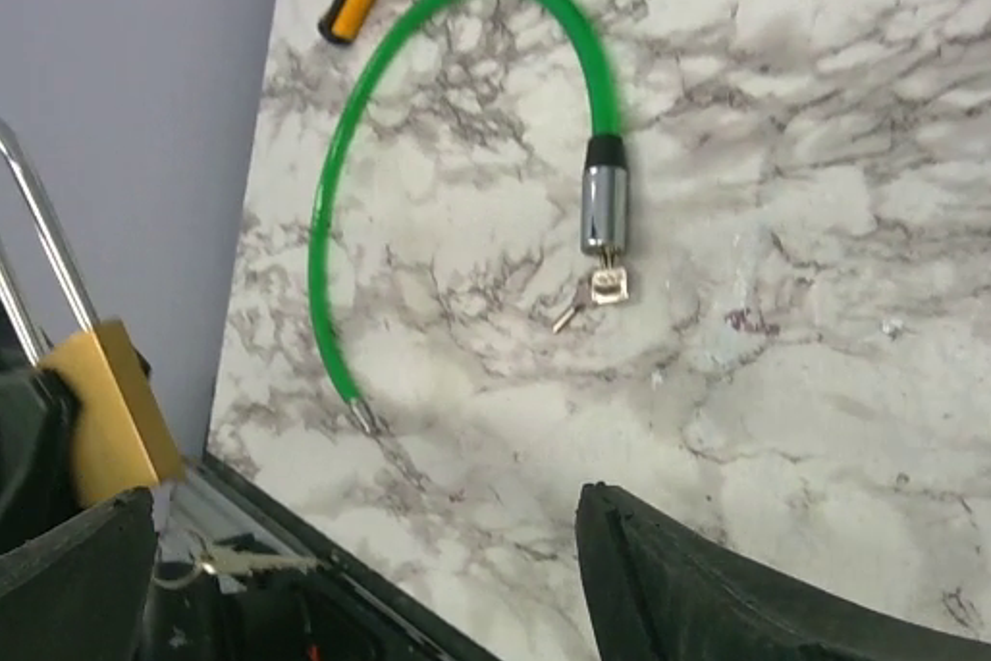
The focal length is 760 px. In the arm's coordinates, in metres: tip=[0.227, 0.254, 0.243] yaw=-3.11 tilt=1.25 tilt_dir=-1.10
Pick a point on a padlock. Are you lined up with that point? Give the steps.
Padlock: at (126, 449)
Spot straight below the gripper: (857, 513)
Offset right in the picture ≈ -0.079 m
Offset up in the picture ≈ 0.018 m
Picture right, in the arm's axes = (cos(yaw), sin(yaw)) = (cos(-3.11), sin(-3.11)) = (-1.000, -0.032)
Picture up, in the arm's axes = (-sin(yaw), cos(yaw)) = (0.032, -1.000)
Move = offset right × picture right + offset up × picture up = -0.079 × (-1.000, -0.032) + 0.018 × (0.032, -1.000) = (0.080, -0.015) m
New position = tip + move = (0.227, 0.254) + (0.080, -0.015) = (0.307, 0.239) m
Distance to move = √(0.080² + (-0.015)²) = 0.081 m
Lined up (within 0.02 m)? 0.081 ≥ 0.02, so no
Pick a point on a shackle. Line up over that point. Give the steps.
Shackle: at (0, 274)
Spot straight below the gripper: (857, 513)
Offset right in the picture ≈ -0.120 m
Offset up in the picture ≈ 0.072 m
Picture right, in the arm's axes = (cos(yaw), sin(yaw)) = (cos(-3.11), sin(-3.11)) = (-1.000, -0.032)
Picture up, in the arm's axes = (-sin(yaw), cos(yaw)) = (0.032, -1.000)
Move = offset right × picture right + offset up × picture up = -0.120 × (-1.000, -0.032) + 0.072 × (0.032, -1.000) = (0.122, -0.068) m
New position = tip + move = (0.227, 0.254) + (0.122, -0.068) = (0.349, 0.186) m
Distance to move = √(0.122² + (-0.068)²) = 0.140 m
Lined up before moving (within 0.02 m)? 0.140 ≥ 0.02, so no
